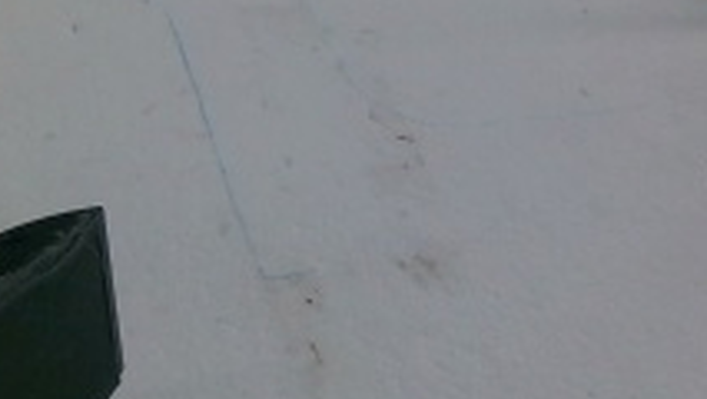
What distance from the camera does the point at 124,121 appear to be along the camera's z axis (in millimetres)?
224

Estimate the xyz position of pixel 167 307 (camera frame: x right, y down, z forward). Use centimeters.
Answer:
(-4.4, 2.6, 17.6)

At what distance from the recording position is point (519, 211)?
0.722 feet

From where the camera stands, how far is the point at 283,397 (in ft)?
0.53

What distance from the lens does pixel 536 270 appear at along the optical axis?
202 mm

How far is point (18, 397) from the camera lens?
63 millimetres

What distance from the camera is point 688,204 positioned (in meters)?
0.23

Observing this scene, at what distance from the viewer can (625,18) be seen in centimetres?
33.0

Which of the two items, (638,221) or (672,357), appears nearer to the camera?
(672,357)

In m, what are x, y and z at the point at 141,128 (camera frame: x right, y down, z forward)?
(-0.064, -0.022, 0.223)

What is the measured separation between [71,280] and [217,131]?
0.520 feet

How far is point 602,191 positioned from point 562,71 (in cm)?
7.1

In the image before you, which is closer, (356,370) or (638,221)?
(356,370)

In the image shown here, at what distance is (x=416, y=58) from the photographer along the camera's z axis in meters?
0.28

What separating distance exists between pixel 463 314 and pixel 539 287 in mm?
26

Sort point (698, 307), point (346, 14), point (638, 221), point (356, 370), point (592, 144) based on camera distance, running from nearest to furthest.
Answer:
point (356, 370) → point (698, 307) → point (638, 221) → point (592, 144) → point (346, 14)

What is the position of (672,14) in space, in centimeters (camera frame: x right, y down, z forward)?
(15.6, -9.0, 34.3)

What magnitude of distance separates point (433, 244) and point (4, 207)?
4.51 inches

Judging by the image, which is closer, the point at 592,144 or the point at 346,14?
the point at 592,144

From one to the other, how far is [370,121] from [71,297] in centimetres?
17.7

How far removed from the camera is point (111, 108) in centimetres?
22.8

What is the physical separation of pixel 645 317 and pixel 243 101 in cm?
14.1

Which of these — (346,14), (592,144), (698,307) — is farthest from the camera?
(346,14)
